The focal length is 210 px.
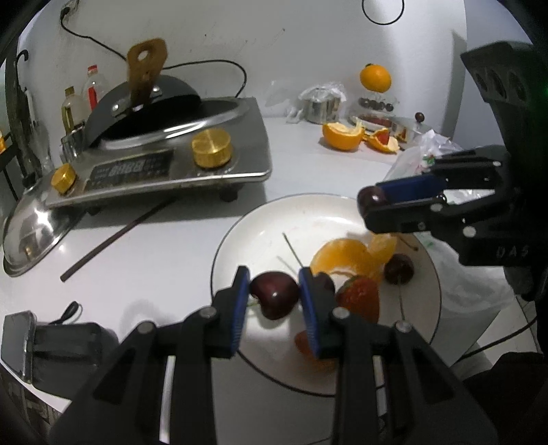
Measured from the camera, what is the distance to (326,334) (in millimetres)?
70

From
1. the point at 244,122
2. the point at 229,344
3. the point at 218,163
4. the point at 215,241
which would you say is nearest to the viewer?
the point at 229,344

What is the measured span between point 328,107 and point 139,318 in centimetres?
61.1

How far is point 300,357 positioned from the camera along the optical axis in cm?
11.6

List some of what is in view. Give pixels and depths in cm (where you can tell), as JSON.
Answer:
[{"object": "wok", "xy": [154, 120], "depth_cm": 27.1}, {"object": "strawberry", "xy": [360, 298], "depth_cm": 12.4}, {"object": "dark cherry", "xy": [274, 294], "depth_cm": 10.5}, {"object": "steel lid", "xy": [31, 233]}, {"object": "chopstick", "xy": [116, 237], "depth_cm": 20.8}, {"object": "white plate", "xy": [260, 223], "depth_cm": 19.4}]

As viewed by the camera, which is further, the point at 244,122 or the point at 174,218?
the point at 244,122

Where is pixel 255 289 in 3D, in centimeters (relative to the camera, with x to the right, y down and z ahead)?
(-0.9, 3.7, 11.0)

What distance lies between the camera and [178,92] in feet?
1.045

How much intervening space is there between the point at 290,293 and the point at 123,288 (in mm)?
165

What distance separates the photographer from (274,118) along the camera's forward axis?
600 millimetres

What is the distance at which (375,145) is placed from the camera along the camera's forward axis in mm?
413

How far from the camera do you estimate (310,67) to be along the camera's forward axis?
0.520 meters

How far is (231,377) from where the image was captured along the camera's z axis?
113 mm

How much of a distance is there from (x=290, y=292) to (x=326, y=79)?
68.6 cm

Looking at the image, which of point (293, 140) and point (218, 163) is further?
point (293, 140)

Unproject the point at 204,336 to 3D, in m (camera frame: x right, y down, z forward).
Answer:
(-0.025, 0.042, 0.065)

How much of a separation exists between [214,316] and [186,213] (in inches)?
7.71

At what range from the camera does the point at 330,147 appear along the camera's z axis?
0.419 meters
